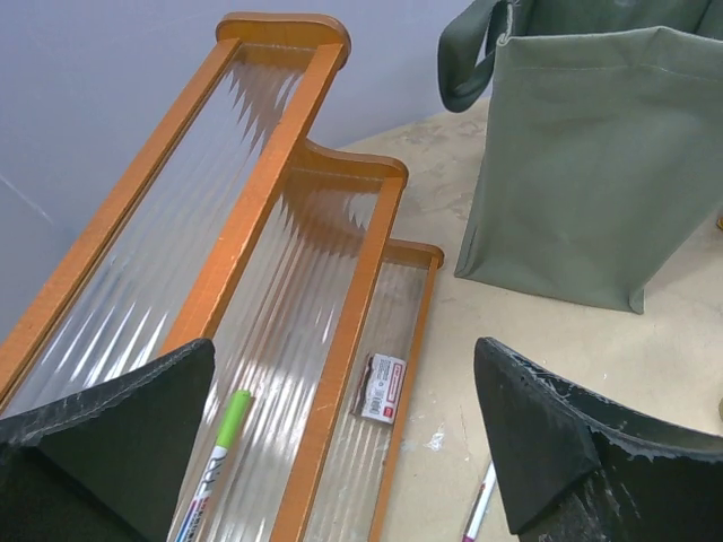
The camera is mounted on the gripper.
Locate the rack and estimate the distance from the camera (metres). (262, 192), 0.255 m
